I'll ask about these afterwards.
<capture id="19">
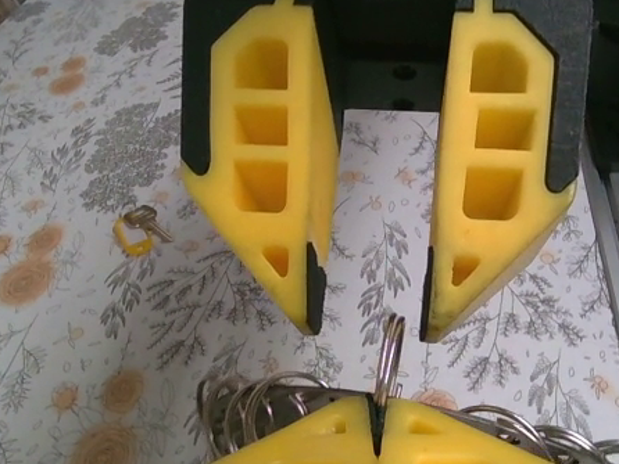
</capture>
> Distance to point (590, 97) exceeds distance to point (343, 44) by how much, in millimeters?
roughly 302 mm
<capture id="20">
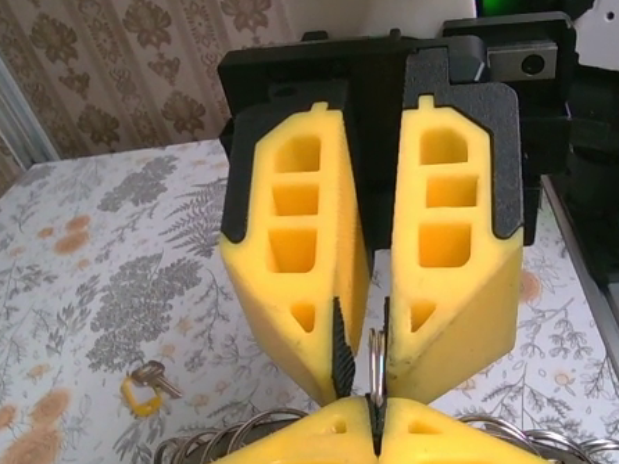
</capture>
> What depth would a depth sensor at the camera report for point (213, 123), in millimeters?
roughly 843 mm
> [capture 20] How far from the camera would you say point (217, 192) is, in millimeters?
roughly 674 mm
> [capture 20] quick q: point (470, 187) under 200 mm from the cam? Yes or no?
yes
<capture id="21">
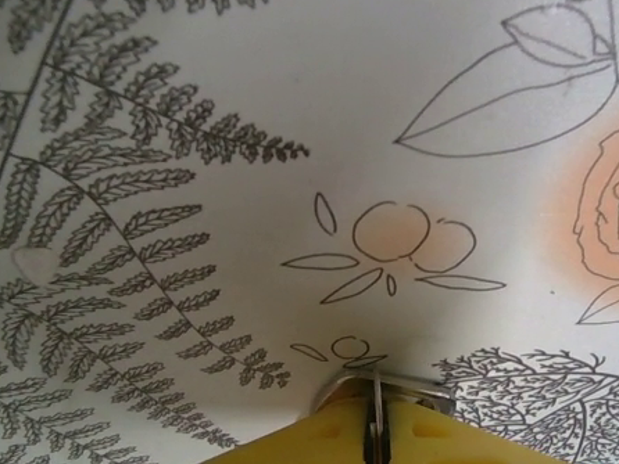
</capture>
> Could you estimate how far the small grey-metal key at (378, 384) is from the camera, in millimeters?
roughly 90 mm
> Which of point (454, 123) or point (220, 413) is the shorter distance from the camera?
point (454, 123)
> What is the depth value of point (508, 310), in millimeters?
roughly 82 mm
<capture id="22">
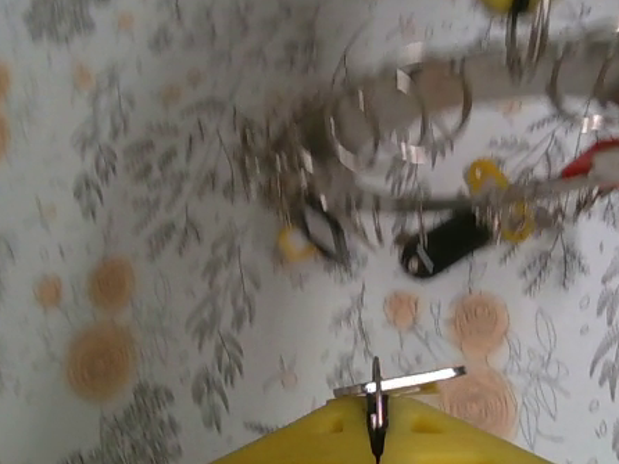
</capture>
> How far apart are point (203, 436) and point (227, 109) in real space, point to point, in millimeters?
roughly 182 mm
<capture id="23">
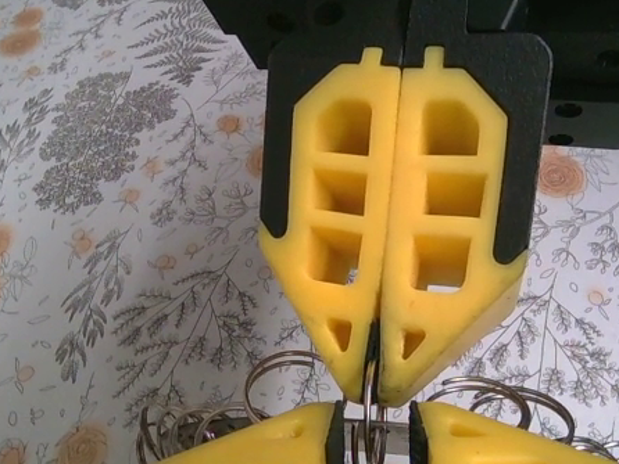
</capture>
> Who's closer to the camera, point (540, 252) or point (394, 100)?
point (394, 100)
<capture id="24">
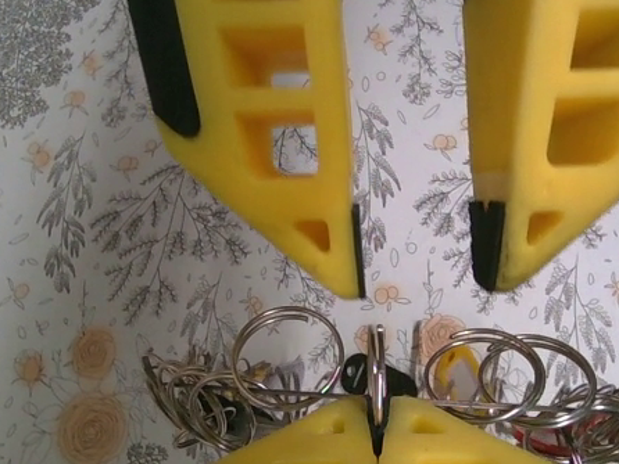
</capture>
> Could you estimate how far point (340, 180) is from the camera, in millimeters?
roughly 75 mm
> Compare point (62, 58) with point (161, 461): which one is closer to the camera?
point (161, 461)
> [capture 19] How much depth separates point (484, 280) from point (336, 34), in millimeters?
roughly 43 mm
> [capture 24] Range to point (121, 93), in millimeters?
roughly 382 mm
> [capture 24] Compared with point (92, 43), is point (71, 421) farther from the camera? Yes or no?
no
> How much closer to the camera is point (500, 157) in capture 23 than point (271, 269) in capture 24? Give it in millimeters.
229 mm
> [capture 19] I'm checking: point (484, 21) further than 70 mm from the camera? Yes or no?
yes
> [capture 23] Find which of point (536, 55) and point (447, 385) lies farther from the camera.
point (447, 385)
